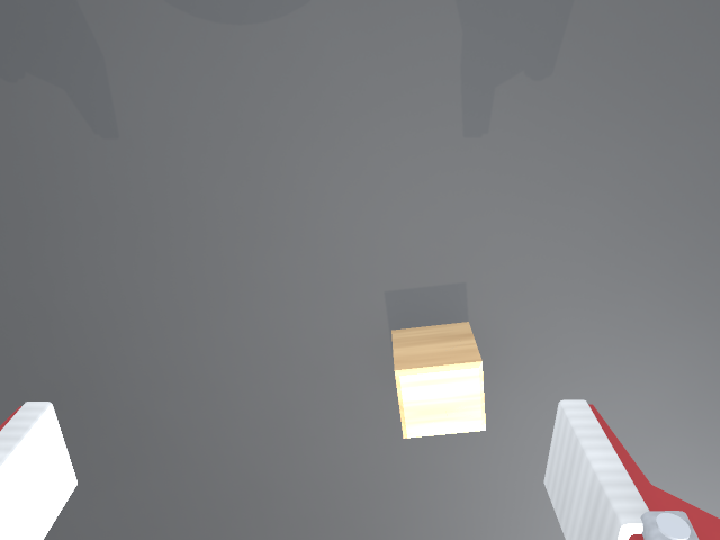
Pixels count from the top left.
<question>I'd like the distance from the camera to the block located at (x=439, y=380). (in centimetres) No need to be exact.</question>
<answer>about 18 cm</answer>
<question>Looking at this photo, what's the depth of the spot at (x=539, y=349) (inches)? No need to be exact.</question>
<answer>about 8 in</answer>
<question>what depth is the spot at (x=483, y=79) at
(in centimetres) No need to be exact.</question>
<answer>about 17 cm</answer>
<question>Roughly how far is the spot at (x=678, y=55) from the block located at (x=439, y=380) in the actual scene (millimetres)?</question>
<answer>about 129 mm</answer>
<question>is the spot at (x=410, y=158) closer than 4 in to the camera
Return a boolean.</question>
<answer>false</answer>
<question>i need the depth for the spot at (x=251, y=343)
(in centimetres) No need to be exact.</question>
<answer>about 21 cm</answer>
